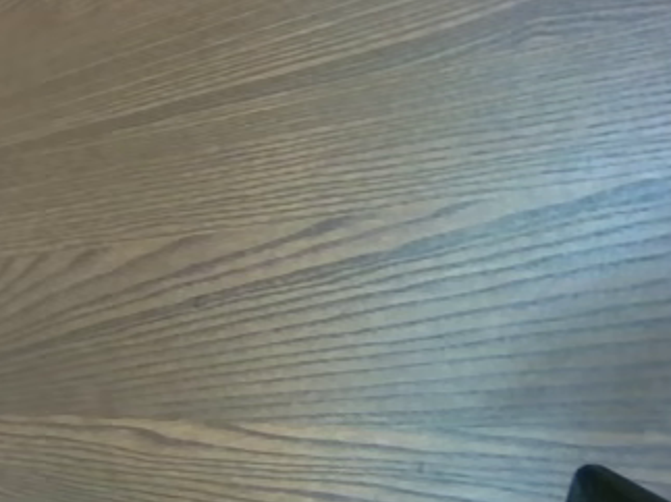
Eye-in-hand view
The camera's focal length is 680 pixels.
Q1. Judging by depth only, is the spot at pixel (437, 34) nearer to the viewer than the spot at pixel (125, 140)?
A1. yes

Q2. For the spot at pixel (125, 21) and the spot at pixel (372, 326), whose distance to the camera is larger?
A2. the spot at pixel (125, 21)

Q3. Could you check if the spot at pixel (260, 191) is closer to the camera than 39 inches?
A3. yes

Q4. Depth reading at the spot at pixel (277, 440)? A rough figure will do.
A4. 16 inches

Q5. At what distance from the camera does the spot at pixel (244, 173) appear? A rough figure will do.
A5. 17 inches

